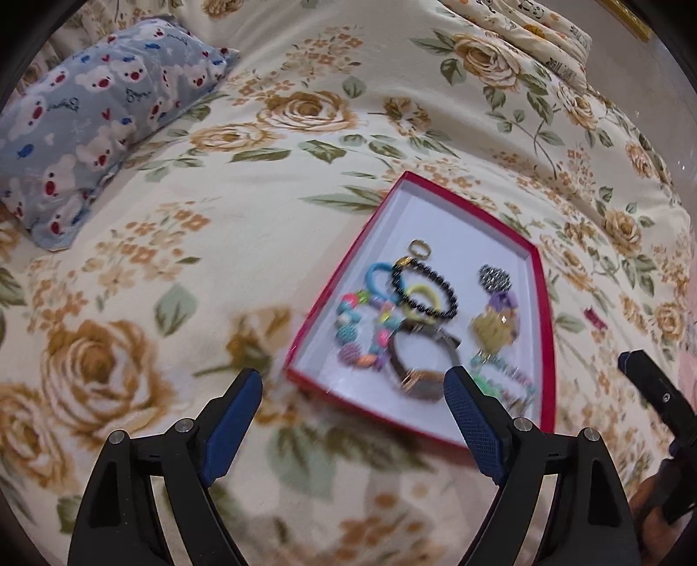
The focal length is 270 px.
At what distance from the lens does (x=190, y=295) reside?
0.203 metres

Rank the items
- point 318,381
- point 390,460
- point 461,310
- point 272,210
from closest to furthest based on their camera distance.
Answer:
point 390,460, point 318,381, point 461,310, point 272,210

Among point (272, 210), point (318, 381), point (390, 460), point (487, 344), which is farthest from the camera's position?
point (272, 210)

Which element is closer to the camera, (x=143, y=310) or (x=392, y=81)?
(x=143, y=310)

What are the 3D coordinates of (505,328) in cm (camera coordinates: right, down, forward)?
(13.3, 2.7, 20.6)

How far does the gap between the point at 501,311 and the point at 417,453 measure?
0.143 m

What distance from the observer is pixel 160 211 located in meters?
0.246

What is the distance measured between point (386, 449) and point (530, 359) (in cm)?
17.7

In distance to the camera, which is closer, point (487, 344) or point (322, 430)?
point (322, 430)

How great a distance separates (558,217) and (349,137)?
0.463 meters

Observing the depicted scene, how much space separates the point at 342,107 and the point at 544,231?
440 millimetres

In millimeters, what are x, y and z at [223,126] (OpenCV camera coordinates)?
(-239, -316, 377)

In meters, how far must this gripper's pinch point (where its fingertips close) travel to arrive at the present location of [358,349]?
0.053

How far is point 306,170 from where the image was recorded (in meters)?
0.335

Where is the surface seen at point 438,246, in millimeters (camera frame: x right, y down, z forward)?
(94, -57, 280)

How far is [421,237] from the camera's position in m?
0.282

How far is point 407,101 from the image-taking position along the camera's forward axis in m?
0.409

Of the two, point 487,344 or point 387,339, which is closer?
point 387,339

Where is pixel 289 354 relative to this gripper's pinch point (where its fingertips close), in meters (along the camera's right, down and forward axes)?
(-0.036, -0.003, 0.018)

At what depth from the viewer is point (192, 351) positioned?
178mm

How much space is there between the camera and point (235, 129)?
0.378 meters

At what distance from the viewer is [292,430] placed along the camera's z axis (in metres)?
0.148

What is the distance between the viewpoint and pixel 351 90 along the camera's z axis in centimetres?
40.1

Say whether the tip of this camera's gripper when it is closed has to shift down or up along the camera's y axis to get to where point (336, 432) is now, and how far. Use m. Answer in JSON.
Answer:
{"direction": "down", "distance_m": 0.049}

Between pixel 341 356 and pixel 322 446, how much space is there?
0.208ft

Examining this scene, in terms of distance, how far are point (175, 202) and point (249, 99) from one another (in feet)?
1.007

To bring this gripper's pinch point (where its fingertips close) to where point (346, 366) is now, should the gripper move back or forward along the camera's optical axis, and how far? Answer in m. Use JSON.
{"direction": "forward", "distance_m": 0.049}
